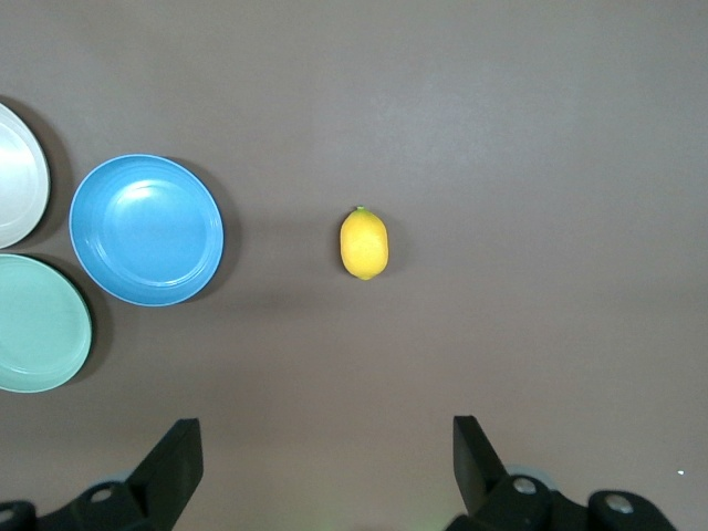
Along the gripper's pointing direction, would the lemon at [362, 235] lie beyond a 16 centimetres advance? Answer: yes
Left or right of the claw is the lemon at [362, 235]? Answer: right
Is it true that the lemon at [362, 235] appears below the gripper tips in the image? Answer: no
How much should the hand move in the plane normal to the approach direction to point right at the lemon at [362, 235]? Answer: right: 2.1 centimetres; up: 5.7 centimetres
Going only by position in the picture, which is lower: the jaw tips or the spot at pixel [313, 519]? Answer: the spot at pixel [313, 519]
